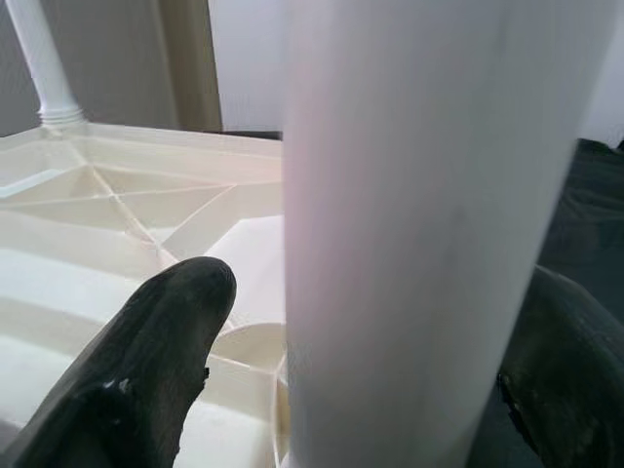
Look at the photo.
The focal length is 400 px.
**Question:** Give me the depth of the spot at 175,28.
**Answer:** 33.7 in

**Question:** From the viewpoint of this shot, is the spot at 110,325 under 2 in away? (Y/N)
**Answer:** N

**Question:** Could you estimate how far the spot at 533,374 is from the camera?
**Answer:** 2.7 in

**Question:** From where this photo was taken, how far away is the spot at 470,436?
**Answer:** 2.8 in

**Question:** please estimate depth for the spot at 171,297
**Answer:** 2.9 in

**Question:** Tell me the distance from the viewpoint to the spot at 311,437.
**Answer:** 2.8 in

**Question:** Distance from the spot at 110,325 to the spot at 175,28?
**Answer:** 37.2 in

